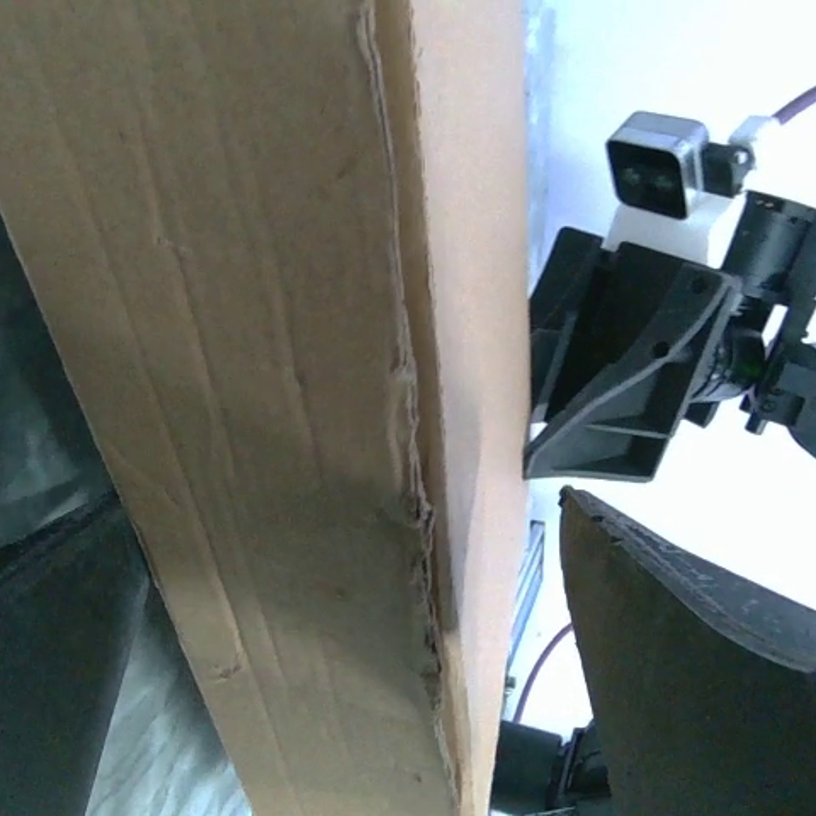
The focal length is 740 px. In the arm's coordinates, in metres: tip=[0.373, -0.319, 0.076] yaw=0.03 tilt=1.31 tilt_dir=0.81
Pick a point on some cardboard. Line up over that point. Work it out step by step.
Cardboard: pixel (254, 160)
Going straight down, the gripper lands at: (116, 472)
Gap right in the picture ≈ -0.059 m, ignoring height (the point only appears right of the landing spot because of the viewpoint)
Gap up in the picture ≈ 0.055 m
Picture right, in the arm's axes = (cos(yaw), sin(yaw)) = (cos(0.03), sin(0.03)) = (1.000, 0.030)
Picture up, in the arm's axes = (-sin(yaw), cos(yaw)) = (-0.030, 1.000)
Move = gap right × picture right + gap up × picture up = -0.059 × (1.000, 0.030) + 0.055 × (-0.030, 1.000) = (-0.061, 0.053) m
Goal = tip + move = (0.373, -0.319) + (-0.061, 0.053) = (0.312, -0.266) m
Distance to move = √((-0.061)² + 0.053²) = 0.081 m
Already lined up (within 0.02 m)? 0.081 ≥ 0.02, so no
